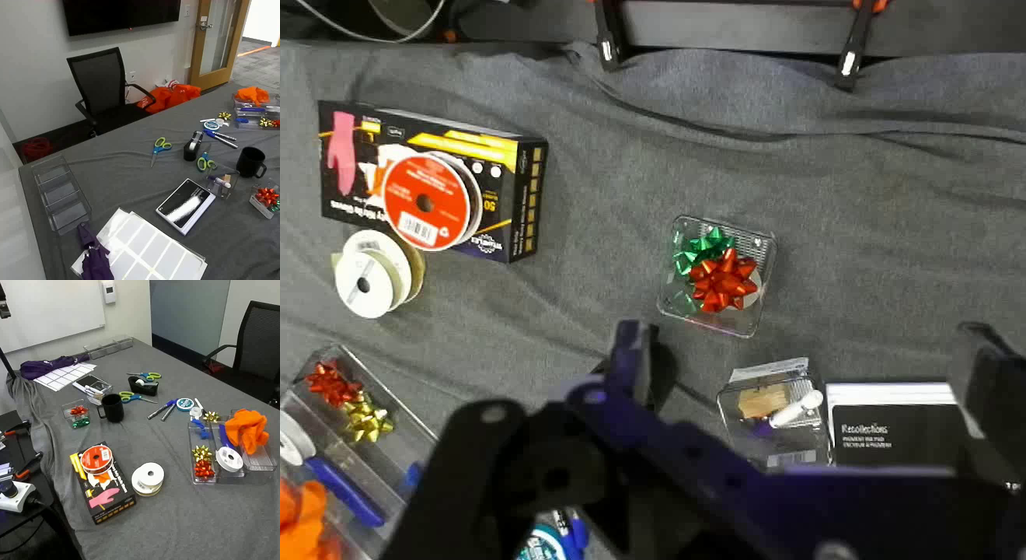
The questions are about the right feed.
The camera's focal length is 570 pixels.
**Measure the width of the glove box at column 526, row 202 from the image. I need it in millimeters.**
132

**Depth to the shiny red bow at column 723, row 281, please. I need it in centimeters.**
56.3

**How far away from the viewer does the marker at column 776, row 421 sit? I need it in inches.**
23.5

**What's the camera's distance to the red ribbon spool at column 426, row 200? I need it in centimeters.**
58.5

